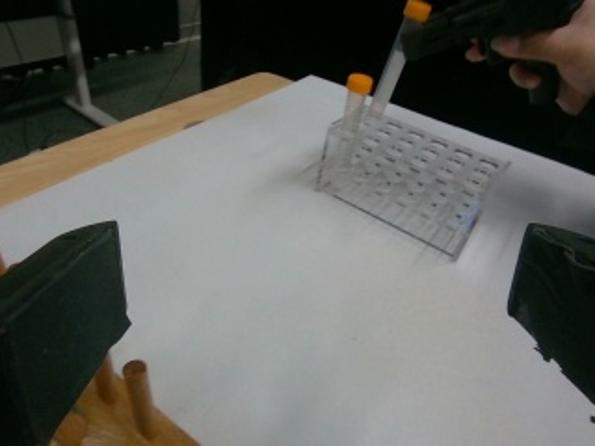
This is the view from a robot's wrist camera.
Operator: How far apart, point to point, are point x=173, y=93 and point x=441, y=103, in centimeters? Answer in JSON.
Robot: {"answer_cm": 144.1}
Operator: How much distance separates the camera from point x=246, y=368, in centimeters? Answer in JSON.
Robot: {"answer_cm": 25.8}
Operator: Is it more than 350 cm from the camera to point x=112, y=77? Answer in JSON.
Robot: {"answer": false}
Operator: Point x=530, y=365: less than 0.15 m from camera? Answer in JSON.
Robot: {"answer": false}
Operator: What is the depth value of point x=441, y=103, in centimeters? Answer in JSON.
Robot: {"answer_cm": 104.1}
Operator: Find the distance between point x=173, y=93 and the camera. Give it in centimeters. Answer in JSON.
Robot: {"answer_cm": 202.2}
